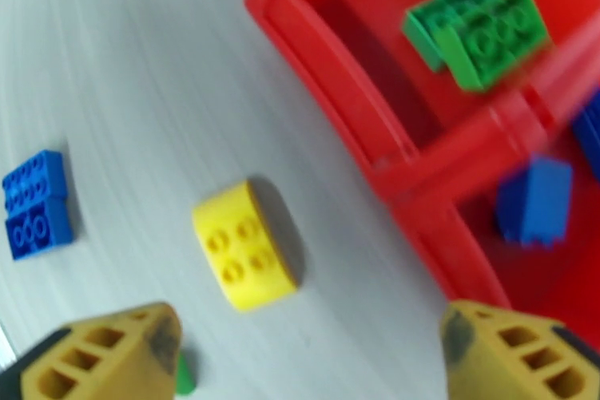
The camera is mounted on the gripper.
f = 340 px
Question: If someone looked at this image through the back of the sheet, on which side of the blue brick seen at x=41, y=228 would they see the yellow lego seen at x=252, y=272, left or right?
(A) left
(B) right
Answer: (A) left

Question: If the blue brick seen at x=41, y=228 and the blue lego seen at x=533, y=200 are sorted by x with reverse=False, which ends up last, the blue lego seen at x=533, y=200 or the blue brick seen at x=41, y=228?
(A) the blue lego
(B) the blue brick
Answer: (A) the blue lego

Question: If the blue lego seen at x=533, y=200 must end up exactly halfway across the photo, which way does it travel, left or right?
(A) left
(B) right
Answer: (A) left

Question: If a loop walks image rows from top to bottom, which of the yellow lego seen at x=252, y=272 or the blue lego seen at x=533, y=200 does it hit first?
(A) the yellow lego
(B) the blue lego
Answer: (B) the blue lego

